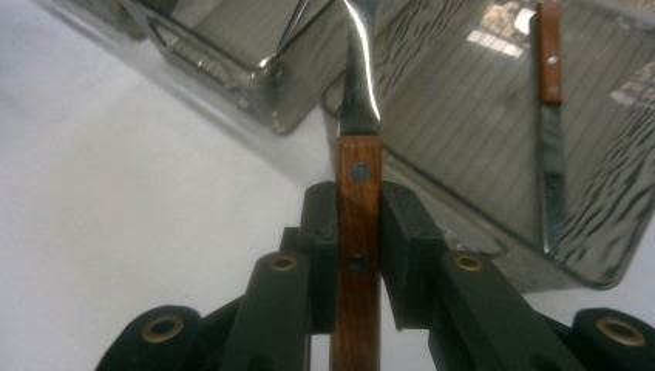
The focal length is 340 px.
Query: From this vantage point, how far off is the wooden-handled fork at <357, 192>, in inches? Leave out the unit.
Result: 3.3
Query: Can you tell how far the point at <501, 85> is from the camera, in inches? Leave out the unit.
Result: 10.1
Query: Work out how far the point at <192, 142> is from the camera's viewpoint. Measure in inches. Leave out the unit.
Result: 10.4
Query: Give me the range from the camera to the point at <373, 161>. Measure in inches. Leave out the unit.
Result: 3.2
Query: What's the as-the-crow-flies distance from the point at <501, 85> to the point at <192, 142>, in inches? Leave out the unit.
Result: 9.6
